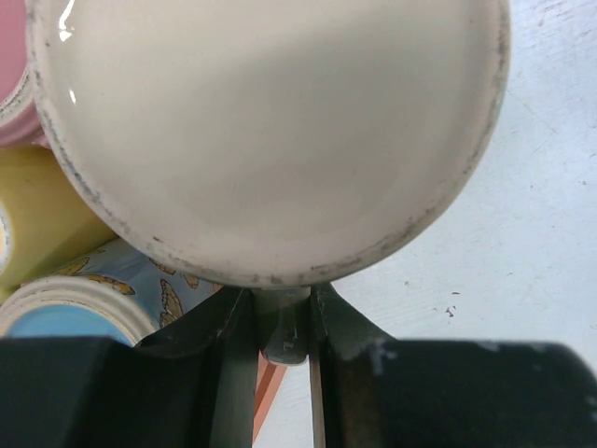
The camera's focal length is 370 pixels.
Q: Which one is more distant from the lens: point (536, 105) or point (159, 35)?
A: Point (536, 105)
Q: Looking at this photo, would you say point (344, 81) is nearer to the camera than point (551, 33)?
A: Yes
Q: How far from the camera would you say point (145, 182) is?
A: 0.094 m
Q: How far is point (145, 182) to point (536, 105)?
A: 0.266 m
